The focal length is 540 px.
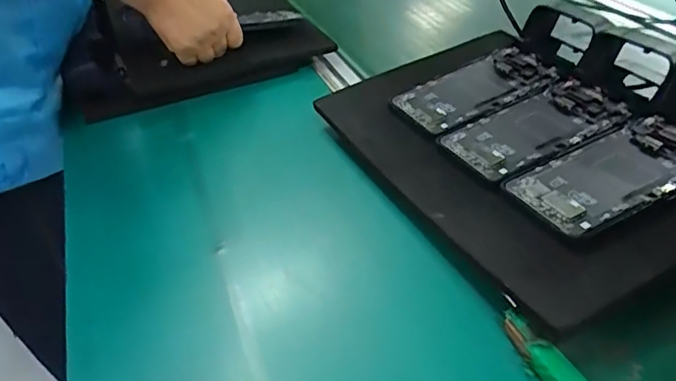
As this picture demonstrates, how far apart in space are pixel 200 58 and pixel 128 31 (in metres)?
0.098

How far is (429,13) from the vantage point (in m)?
1.937

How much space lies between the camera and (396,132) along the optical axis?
488 mm

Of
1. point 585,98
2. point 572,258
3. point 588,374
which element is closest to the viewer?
point 588,374

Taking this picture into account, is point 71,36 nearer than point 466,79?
No

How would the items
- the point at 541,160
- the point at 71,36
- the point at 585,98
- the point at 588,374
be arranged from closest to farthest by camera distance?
1. the point at 588,374
2. the point at 541,160
3. the point at 585,98
4. the point at 71,36

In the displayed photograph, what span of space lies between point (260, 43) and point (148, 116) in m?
0.161

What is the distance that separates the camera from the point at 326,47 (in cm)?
65.9

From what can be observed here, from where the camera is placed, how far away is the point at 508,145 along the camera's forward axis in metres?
0.440

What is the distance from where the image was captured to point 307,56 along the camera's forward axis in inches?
25.89

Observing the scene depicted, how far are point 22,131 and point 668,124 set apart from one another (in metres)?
0.608

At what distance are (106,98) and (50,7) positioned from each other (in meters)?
0.114

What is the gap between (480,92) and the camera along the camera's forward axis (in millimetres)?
505

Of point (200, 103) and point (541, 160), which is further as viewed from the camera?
point (200, 103)

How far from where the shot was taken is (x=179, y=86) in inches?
23.96

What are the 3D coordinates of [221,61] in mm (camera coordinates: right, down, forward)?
(-136, -150, 627)

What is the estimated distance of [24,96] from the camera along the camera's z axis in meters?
0.541

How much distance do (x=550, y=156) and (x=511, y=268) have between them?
0.373 feet

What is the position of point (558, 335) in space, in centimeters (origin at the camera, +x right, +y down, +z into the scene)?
(13.4, 8.8, 32.7)

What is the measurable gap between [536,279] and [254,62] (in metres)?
0.433

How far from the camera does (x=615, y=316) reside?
32.8cm

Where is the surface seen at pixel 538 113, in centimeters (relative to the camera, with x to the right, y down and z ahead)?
(17.5, -6.7, 47.0)
